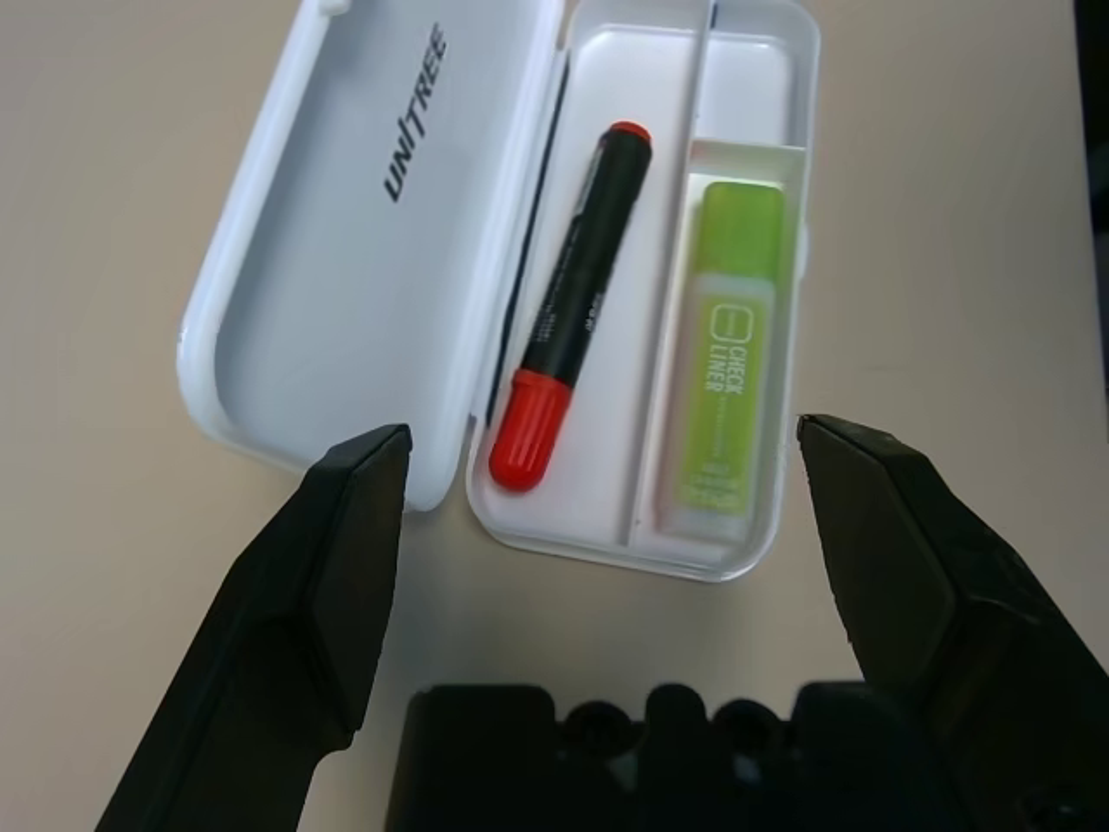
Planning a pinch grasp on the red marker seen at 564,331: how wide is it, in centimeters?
approx. 1.6 cm
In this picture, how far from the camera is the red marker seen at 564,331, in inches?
approx. 7.7 in
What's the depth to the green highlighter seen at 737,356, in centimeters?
approx. 20.0 cm
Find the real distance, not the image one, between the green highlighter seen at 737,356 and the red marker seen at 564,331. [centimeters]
approx. 5.1 cm
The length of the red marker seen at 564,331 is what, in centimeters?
approx. 11.9 cm
